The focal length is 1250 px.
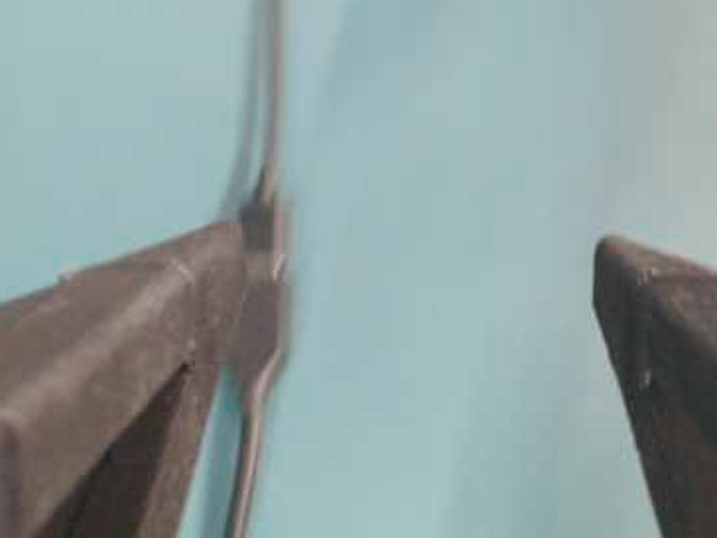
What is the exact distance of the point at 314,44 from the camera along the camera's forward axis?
38.6 cm

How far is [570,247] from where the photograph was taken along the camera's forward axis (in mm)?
386

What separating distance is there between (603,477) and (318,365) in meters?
0.090

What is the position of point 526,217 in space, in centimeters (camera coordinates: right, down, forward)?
(5.2, -1.6, 38.5)

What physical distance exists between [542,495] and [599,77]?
138 mm

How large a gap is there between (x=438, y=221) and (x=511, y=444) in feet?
0.227

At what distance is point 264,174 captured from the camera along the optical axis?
14.59 inches

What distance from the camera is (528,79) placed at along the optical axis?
0.400 metres

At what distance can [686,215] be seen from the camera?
15.77 inches

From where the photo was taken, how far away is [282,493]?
34.6 cm

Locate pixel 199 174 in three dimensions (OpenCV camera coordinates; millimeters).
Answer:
(-46, -27, 365)

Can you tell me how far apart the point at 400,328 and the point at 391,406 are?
23mm

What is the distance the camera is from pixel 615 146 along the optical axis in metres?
0.401

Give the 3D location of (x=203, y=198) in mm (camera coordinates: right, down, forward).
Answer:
(-45, -20, 363)

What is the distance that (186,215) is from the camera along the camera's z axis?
359mm

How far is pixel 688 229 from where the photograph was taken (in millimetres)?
399

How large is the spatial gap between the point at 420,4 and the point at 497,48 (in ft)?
0.094

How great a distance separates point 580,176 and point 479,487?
104mm
